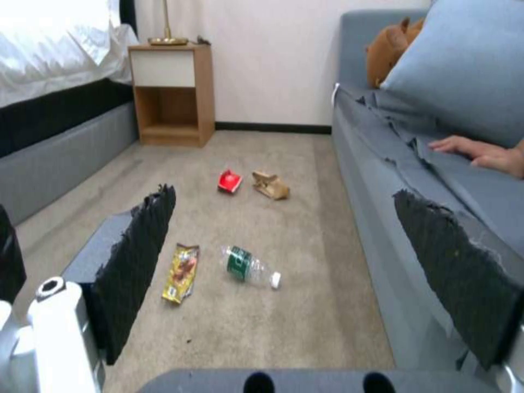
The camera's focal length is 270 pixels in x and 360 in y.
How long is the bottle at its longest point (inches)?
8.4 inches
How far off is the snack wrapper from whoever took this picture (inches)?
30.7 inches
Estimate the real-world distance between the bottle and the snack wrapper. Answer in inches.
7.9 inches
